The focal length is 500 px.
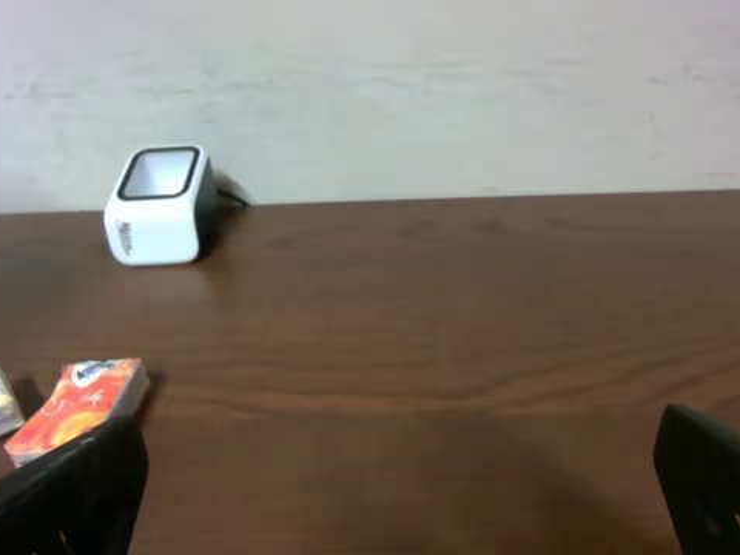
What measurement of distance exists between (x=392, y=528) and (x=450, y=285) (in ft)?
0.760

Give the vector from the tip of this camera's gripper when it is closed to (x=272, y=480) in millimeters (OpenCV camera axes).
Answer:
(-59, 80, 190)

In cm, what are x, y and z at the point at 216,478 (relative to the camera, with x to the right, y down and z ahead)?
(-8.7, 11.4, 28.8)

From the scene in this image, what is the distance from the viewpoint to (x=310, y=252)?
0.515 m

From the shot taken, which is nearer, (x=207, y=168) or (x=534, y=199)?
(x=207, y=168)

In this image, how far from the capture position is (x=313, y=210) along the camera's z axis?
23.74 inches

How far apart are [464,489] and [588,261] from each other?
0.908 ft

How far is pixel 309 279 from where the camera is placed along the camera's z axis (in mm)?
467

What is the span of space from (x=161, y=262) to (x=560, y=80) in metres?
0.460

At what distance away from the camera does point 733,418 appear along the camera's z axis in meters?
0.293

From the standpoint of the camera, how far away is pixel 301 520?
0.858ft

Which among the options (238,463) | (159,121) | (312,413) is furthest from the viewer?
(159,121)

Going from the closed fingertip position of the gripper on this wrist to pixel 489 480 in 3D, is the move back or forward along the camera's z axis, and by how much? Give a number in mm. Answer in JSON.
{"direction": "forward", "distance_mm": 178}

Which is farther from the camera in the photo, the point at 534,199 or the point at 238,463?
the point at 534,199

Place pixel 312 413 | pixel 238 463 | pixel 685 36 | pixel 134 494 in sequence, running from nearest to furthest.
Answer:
pixel 134 494, pixel 238 463, pixel 312 413, pixel 685 36

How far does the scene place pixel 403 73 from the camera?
53.9 cm

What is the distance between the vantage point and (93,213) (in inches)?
25.13

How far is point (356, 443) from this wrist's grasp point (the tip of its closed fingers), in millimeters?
218

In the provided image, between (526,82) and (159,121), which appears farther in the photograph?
(159,121)

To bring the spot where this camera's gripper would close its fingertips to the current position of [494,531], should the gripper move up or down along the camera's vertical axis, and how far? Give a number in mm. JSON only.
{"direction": "down", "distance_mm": 93}

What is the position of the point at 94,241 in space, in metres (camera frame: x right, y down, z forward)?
(-0.307, -0.041, 0.571)

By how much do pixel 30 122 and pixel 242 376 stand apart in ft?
1.499

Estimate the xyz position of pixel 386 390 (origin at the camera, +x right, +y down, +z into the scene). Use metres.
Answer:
(0.011, 0.076, 0.337)

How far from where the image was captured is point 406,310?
1.361 ft

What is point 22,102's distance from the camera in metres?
0.581

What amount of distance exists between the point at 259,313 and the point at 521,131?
0.359m

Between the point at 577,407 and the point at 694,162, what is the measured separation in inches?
16.62
